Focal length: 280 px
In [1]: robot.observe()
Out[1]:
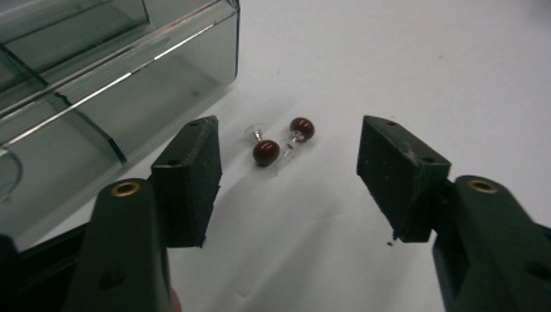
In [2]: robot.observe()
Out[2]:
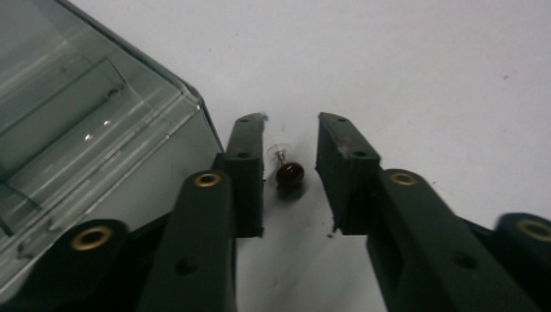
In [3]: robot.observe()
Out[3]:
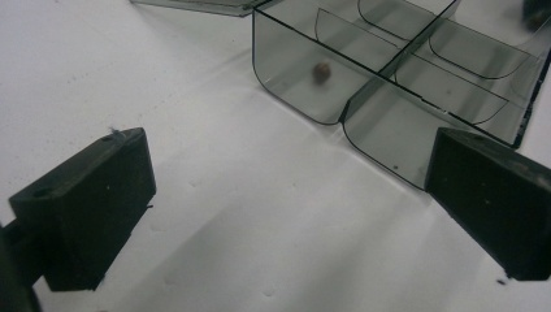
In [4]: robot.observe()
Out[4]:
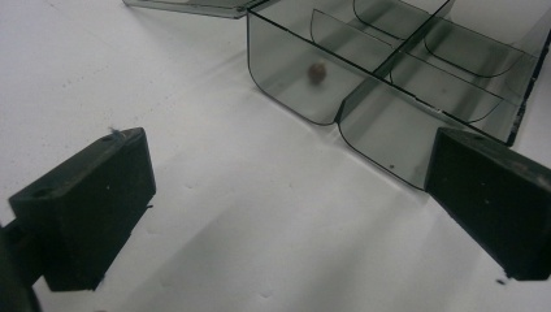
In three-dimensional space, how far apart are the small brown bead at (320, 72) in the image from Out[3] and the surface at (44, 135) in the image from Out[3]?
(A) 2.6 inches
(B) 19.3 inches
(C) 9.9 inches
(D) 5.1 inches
(D)
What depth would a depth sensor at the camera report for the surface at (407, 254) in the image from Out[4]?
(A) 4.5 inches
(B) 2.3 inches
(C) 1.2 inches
(A)
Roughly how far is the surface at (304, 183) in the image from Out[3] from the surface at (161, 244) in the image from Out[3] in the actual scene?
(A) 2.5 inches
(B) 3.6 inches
(A)
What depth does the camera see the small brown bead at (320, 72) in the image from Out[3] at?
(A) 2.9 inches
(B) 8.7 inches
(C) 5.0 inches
(C)
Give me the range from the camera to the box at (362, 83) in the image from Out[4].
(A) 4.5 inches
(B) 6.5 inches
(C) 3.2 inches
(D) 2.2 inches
(A)
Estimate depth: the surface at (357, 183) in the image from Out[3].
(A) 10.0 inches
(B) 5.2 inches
(B)
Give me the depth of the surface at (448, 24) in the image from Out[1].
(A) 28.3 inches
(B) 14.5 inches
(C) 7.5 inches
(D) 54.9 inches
(C)
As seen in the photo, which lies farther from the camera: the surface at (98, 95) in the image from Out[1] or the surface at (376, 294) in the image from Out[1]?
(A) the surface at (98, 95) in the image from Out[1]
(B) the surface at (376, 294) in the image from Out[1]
(B)
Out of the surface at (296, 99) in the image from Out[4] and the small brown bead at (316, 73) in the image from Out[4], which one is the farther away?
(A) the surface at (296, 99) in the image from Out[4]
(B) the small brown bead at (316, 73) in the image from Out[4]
(A)
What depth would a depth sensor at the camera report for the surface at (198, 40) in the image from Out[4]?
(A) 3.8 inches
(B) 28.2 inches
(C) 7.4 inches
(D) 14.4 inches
(C)
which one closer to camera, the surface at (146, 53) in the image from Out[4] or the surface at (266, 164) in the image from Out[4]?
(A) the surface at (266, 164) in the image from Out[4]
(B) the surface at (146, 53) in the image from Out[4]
(A)
